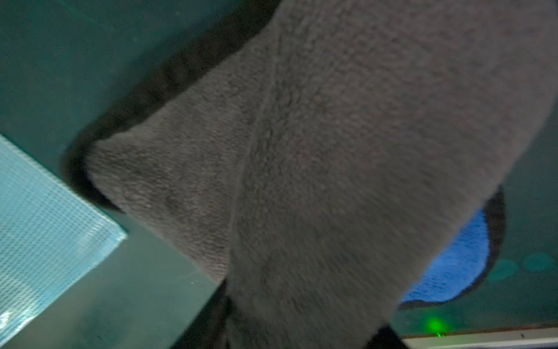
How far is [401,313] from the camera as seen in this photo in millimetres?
138

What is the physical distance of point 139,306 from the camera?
0.177 meters

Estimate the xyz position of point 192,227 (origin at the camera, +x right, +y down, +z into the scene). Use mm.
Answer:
(-41, 24, 94)

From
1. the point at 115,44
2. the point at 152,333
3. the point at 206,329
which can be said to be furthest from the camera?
the point at 152,333

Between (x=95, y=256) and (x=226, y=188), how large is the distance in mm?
143

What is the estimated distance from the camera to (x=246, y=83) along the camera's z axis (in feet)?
0.238

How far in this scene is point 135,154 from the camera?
0.290 ft

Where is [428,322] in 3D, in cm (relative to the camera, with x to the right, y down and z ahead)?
(10.7, 9.9, 13.9)

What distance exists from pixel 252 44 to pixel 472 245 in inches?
5.08

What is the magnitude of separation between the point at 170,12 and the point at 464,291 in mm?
190

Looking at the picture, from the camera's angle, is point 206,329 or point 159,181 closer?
point 206,329

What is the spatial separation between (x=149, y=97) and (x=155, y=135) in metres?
0.014

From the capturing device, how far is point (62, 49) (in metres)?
0.085

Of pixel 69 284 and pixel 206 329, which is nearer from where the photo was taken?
pixel 206 329

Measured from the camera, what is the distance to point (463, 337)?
0.457 ft

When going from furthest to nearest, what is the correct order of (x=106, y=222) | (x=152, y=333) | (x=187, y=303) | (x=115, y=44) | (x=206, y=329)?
(x=152, y=333), (x=187, y=303), (x=106, y=222), (x=115, y=44), (x=206, y=329)

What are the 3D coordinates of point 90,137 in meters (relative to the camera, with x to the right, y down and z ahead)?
(-0.084, -0.015, 0.087)

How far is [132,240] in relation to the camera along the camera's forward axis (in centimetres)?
13.4

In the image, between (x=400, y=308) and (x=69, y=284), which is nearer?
(x=400, y=308)

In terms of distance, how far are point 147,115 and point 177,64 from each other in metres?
0.025

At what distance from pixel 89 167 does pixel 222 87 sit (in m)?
0.073

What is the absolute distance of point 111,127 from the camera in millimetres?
85

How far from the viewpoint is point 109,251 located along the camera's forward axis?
0.144 meters
